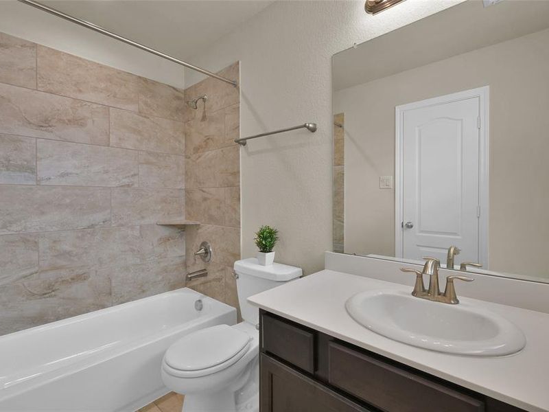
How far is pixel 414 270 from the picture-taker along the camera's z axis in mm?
1016

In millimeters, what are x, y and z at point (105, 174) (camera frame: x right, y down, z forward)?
(-1301, -241, 2224)

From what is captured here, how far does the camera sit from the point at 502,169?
3.27 feet

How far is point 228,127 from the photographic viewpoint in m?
2.20

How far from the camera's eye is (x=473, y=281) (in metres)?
1.04

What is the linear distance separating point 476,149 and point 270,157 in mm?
1163

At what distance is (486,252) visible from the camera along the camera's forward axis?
41.4 inches

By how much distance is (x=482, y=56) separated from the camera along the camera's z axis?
104cm

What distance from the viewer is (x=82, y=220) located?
6.96 ft

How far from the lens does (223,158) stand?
88.6 inches

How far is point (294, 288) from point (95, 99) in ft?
6.80

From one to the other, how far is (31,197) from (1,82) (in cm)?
72

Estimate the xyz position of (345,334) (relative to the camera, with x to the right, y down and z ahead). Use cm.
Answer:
(21, 37, 79)

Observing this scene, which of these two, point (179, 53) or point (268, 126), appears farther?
point (179, 53)

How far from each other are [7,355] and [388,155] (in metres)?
2.39

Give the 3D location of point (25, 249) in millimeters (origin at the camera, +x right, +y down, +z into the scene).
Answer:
(-1623, 285, 1910)

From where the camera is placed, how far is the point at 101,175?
2.21m

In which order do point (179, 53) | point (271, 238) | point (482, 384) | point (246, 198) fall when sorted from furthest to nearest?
point (179, 53) → point (246, 198) → point (271, 238) → point (482, 384)

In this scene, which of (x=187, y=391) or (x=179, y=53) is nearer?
(x=187, y=391)

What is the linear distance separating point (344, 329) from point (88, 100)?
236 cm

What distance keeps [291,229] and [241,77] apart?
3.88 ft

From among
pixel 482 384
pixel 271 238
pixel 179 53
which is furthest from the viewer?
pixel 179 53
